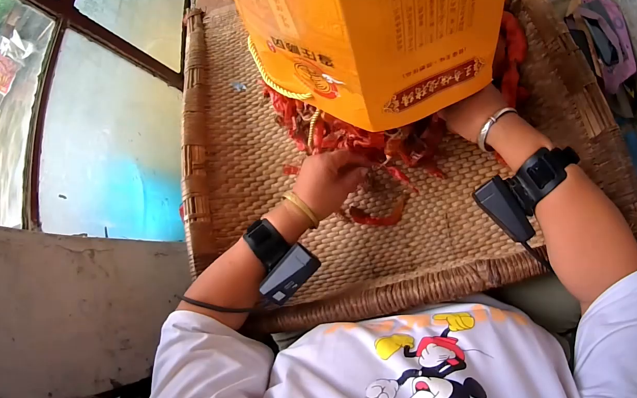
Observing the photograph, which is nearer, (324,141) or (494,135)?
(494,135)

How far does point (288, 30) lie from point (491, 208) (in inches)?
9.13

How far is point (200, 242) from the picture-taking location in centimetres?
42.9

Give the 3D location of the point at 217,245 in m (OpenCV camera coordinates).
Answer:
(-0.147, 0.069, 0.447)

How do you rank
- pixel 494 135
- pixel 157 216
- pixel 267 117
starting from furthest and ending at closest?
pixel 157 216 > pixel 267 117 > pixel 494 135

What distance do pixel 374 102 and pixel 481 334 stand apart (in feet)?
0.716

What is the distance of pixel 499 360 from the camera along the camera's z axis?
202 mm

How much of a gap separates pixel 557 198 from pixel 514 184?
47 millimetres

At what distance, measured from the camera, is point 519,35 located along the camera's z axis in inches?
13.26

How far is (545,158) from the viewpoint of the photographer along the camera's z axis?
0.222 m

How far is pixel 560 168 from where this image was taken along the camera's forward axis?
215 mm

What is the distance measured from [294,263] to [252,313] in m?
0.107

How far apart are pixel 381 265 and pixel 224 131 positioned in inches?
13.01

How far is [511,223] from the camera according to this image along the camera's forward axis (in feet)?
0.840

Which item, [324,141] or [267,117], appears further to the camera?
[267,117]

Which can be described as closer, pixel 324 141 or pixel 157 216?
pixel 324 141

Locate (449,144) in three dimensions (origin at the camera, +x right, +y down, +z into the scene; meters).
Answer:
(0.183, -0.075, 0.415)

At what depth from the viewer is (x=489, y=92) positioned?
0.278 meters

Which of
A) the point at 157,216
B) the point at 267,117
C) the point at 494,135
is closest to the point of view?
the point at 494,135

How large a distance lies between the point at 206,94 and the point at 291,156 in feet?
0.645

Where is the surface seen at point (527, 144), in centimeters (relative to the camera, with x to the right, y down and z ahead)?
(18.2, -4.5, 23.4)

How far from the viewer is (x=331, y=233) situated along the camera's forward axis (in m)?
0.473

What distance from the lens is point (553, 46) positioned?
28.9 centimetres
